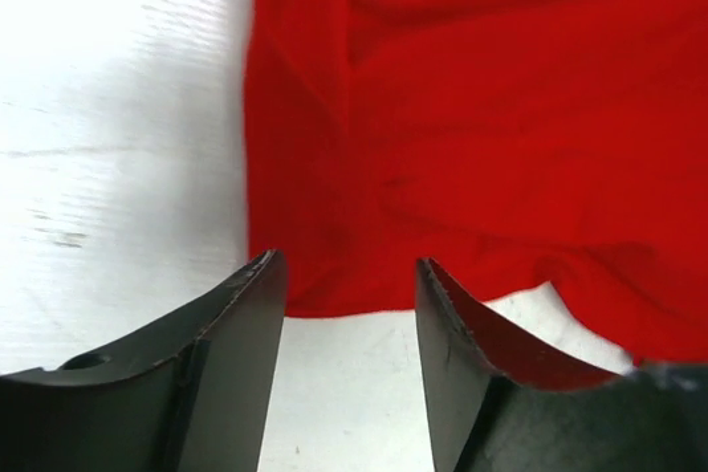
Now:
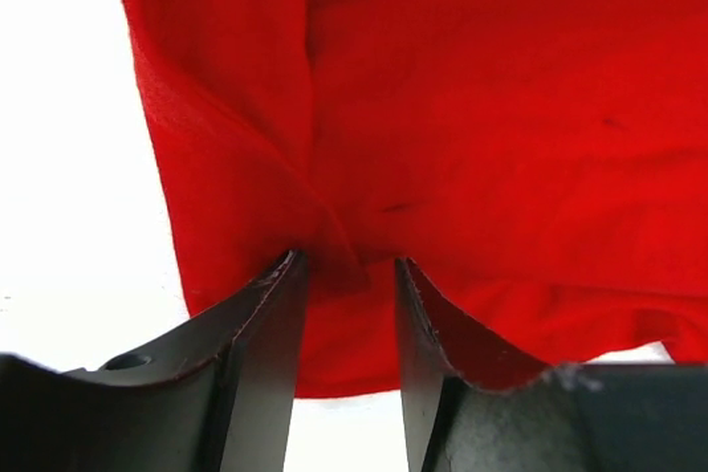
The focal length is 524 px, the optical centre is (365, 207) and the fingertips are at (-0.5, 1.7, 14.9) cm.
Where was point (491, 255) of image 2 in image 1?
[448, 216]
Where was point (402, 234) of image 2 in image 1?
[395, 200]
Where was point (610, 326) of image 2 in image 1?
[519, 270]
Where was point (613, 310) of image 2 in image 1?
[522, 258]
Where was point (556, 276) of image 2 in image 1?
[486, 230]
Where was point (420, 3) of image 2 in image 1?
[414, 46]
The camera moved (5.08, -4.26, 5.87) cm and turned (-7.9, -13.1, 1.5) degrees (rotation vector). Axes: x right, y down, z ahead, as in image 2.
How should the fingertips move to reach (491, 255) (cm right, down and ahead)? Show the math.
In image 1: (448, 216)
Lens distortion: small
Without the rotation = (448, 216) rotated by (7.9, 13.1, -1.5) degrees = (578, 137)
Parallax in y = 137 - 255 = -118 px
Pixels from centre = 137 - 207 = -70 px
Depth = (focal length * move down - pixels from centre * move ahead) / parallax = (524 * (-4.26) - (-70) * 5.87) / (-118) = (-2232.24 - (-410.9)) / (-118) = -1821.34 / (-118) = 15.4 cm
Right of the camera = (x - centre x) * depth / focal length = (491 - 365) * 15.4 / 524 = 3.7 cm
Down from the camera = (y - centre y) * depth / focal length = (255 - 207) * 15.4 / 524 = 1.4 cm
Offset = (right, down, depth) - fingertips = (3.7, 1.4, 15.4) - (-0.5, 1.7, 14.9) = (4.2, -0.3, 0.5) cm
Would the fingertips close on that exact spot? maybe
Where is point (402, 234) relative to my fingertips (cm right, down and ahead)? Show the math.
In image 1: (395, 200)
Lens distortion: small
Without the rotation = (395, 200) rotated by (7.9, 13.1, -1.5) degrees = (519, 123)
Parallax in x = 519 - 402 = 117 px
Pixels from centre = 519 - 365 = 154 px
Depth = (focal length * move right - pixels from centre * move ahead) / parallax = (524 * 5.08 - 154 * 5.87) / 117 = (2661.92 - 903.98) / 117 = 1757.94 / 117 = 15.0 cm
Right of the camera = (x - centre x) * depth / focal length = (402 - 365) * 15.0 / 524 = 1.1 cm
Down from the camera = (y - centre y) * depth / focal length = (234 - 207) * 15.0 / 524 = 0.8 cm
Offset = (right, down, depth) - fingertips = (1.1, 0.8, 15.0) - (-0.5, 1.7, 14.9) = (1.6, -0.9, 0.1) cm
Would the fingertips close on that exact spot? maybe
